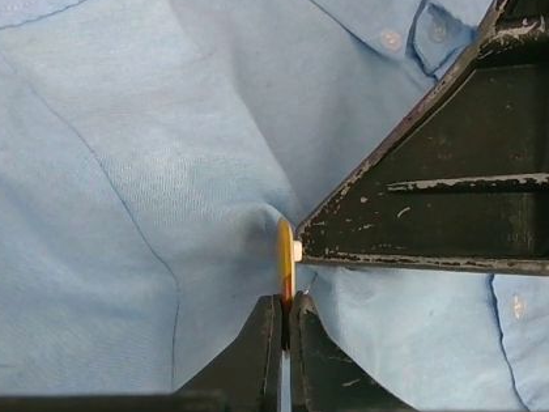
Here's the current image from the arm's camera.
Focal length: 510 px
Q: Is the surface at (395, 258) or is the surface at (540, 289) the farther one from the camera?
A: the surface at (540, 289)
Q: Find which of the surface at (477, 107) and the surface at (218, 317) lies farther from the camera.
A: the surface at (218, 317)
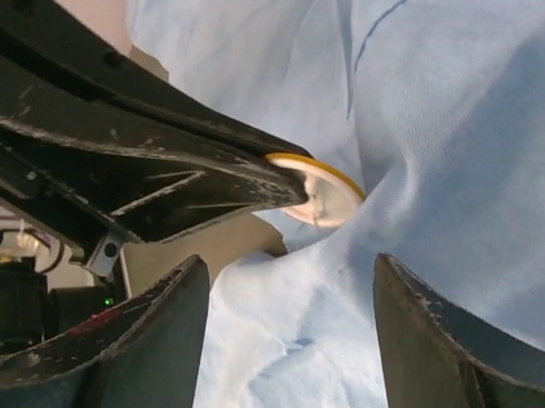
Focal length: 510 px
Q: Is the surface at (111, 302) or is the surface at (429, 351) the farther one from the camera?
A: the surface at (111, 302)
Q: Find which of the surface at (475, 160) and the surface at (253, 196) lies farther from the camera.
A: the surface at (253, 196)
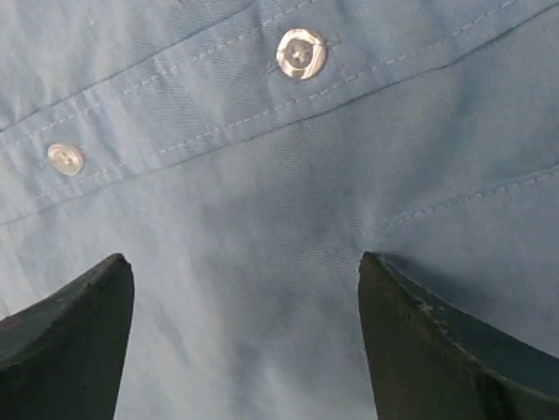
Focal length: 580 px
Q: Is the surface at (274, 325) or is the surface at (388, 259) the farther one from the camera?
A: the surface at (274, 325)
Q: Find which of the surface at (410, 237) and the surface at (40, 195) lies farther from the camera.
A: the surface at (40, 195)
